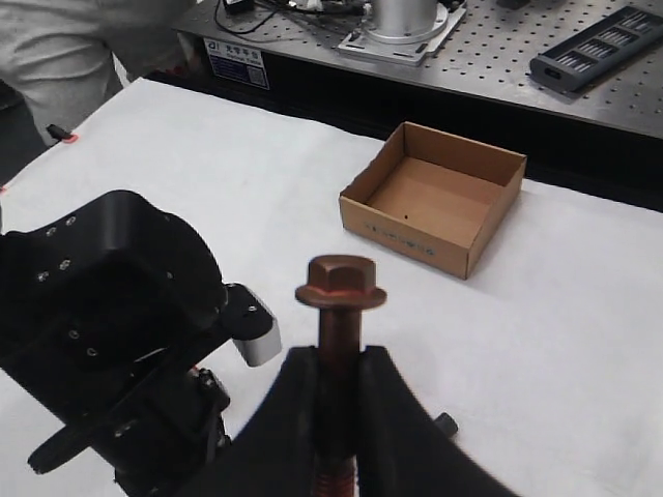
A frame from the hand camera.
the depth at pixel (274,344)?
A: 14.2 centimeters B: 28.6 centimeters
B
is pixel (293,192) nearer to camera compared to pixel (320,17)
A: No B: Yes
B
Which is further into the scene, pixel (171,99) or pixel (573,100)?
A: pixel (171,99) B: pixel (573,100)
A
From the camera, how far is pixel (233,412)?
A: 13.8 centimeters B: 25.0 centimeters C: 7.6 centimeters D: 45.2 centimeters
D
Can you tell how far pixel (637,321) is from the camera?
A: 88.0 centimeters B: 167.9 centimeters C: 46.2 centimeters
C
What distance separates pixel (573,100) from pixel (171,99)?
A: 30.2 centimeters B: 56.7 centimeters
B
